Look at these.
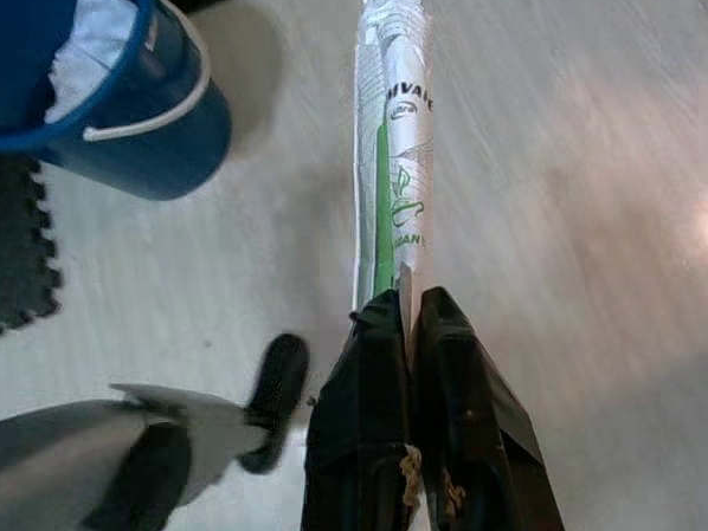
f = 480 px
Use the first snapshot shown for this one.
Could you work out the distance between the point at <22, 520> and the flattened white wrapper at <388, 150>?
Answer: Roughly 28.8 centimetres.
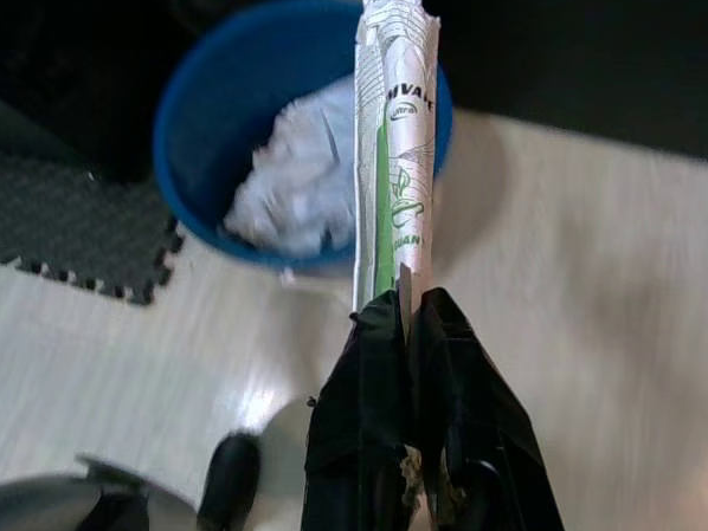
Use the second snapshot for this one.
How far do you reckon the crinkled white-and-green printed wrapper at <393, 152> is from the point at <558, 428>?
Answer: Roughly 60.1 centimetres.
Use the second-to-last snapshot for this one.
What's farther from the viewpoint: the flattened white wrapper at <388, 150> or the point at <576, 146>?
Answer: The point at <576, 146>.
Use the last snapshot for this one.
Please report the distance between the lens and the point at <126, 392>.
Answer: Roughly 73.5 centimetres.
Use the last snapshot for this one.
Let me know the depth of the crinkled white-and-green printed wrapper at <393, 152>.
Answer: Roughly 13.0 centimetres.
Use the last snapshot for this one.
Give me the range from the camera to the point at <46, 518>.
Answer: Roughly 30.6 centimetres.
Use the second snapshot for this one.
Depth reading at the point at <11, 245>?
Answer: Roughly 82.8 centimetres.
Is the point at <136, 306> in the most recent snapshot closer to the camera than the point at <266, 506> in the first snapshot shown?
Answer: No.
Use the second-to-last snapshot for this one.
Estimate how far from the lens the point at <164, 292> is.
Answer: Roughly 75.7 centimetres.
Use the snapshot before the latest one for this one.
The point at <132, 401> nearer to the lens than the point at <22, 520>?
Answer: No.
